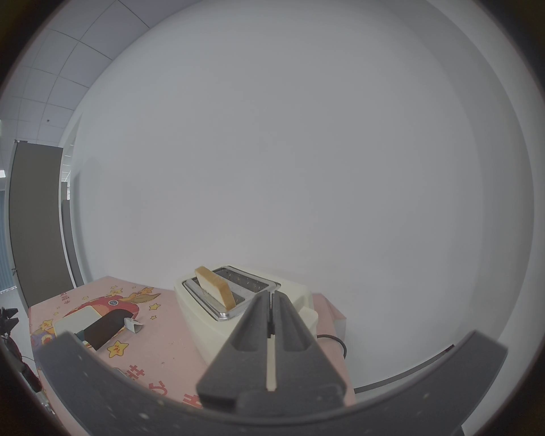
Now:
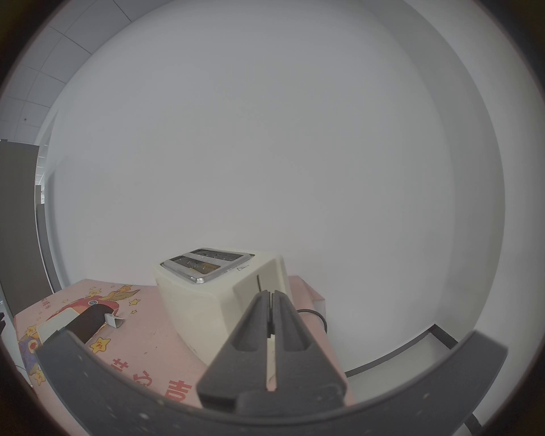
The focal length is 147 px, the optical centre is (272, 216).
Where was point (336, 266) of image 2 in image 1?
[360, 287]
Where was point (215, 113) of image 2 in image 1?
[237, 121]
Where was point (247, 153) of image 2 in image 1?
[271, 165]
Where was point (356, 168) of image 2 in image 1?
[389, 182]
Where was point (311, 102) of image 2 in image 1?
[340, 106]
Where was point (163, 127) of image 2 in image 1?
[183, 135]
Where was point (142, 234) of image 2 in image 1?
[163, 242]
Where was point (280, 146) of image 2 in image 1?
[307, 156]
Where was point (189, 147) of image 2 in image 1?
[210, 156]
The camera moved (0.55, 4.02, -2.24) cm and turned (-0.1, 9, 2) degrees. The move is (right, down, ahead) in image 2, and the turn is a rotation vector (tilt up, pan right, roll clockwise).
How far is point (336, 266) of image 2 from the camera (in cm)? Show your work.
In image 1: (360, 287)
Lens distortion: too large to triangulate
Estimated depth ≈ 41.6 cm
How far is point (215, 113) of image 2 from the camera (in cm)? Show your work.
In image 1: (237, 121)
Lens distortion: too large to triangulate
Estimated depth ≈ 36.1 cm
